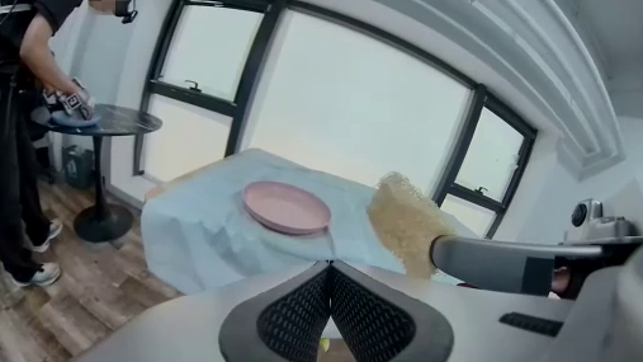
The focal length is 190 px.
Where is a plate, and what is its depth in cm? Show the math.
Location: (285, 206)
Edge pixels: (243, 195), (328, 223)
Apparent size = sqrt((328 - 243)^2 + (223 - 195)^2) = 89 px
Real size ≈ 24.1 cm
Depth = focal length * real size / apparent size = 190 * 24.1 / 89 = 51.4 cm
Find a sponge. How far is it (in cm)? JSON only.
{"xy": [411, 222], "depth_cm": 13.9}
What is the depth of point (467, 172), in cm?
141.5
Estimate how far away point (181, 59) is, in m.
1.191
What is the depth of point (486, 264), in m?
0.079
